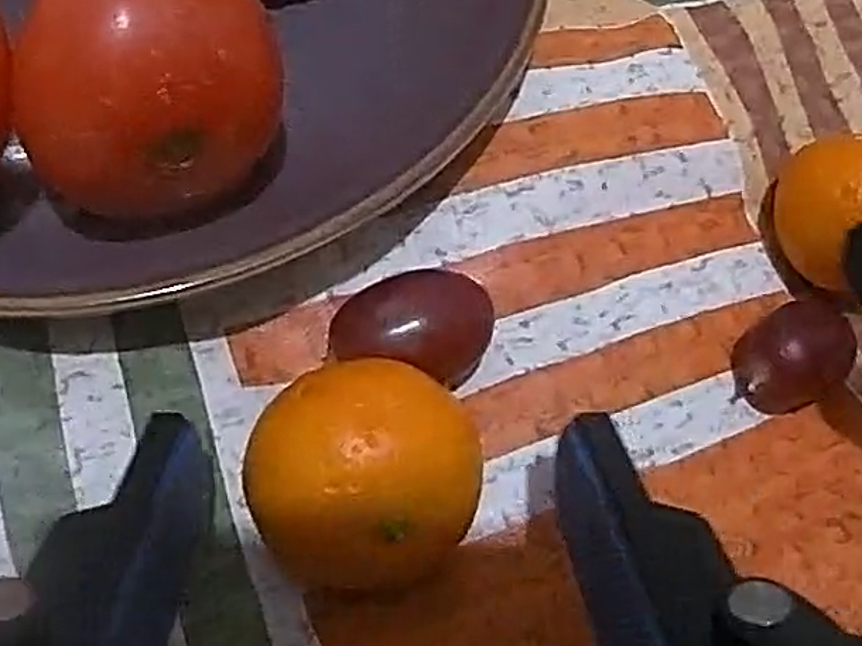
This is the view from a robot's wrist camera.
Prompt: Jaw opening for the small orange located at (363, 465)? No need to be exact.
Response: The small orange located at (363, 465) is approximately 3 cm in width.

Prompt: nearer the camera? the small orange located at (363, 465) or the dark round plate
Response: Of the small orange located at (363, 465) and the dark round plate, nearest the camera position is the small orange.

